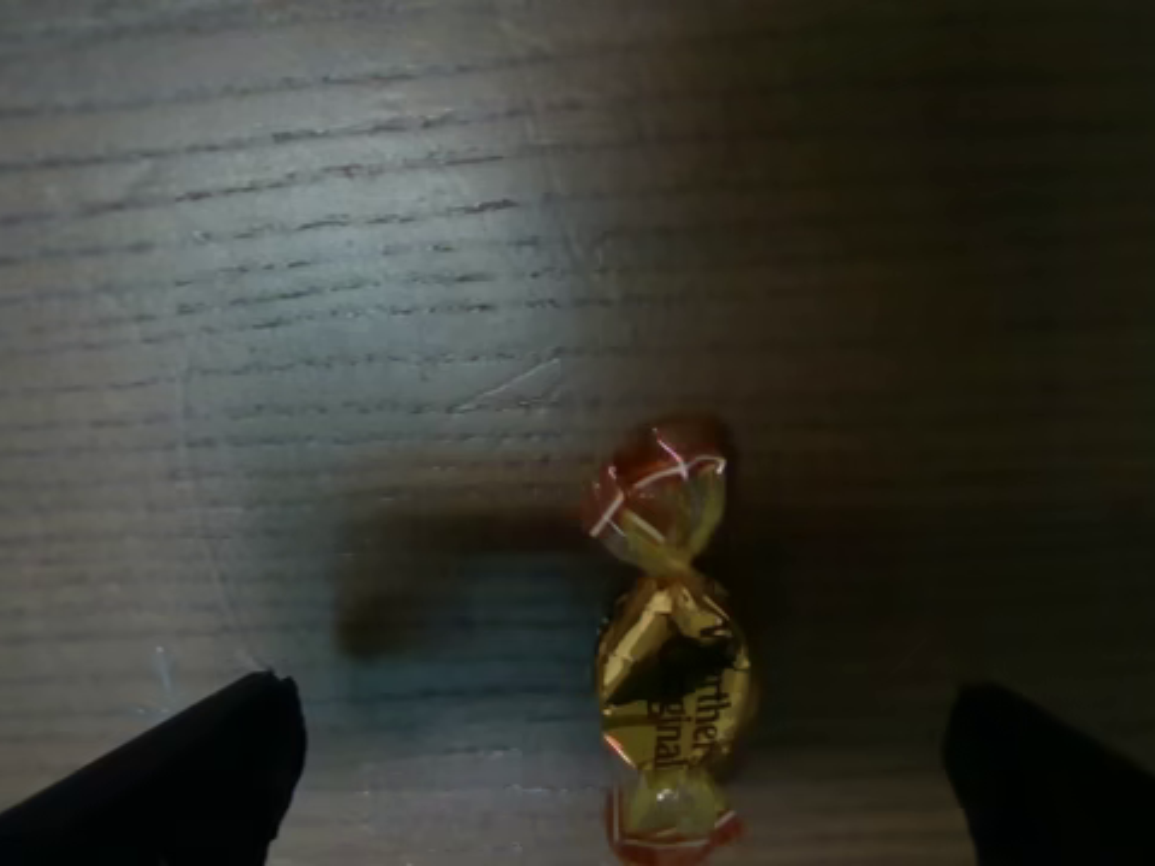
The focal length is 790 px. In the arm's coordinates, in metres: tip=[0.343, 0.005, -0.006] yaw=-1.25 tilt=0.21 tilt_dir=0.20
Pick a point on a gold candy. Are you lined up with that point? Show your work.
Gold candy: at (674, 672)
Where the gripper would land: (635, 682)
Error right in the image ≈ 0.005 m
Error up in the image ≈ 0.005 m
Image right, in the arm's axes = (cos(yaw), sin(yaw)) = (cos(-1.25), sin(-1.25)) = (0.315, -0.949)
Image up, in the arm's axes = (-sin(yaw), cos(yaw)) = (0.949, 0.315)
Move = error right · image right + error up · image up = 0.005 · (0.315, -0.949) + 0.005 · (0.949, 0.315) = (0.006, -0.003) m
Target = tip + move = (0.343, 0.005) + (0.006, -0.003) = (0.349, 0.002) m
Distance to move = √(0.006² + (-0.003)²) = 0.007 m
Lined up (within 0.02 m)? 0.007 < 0.02, so yes
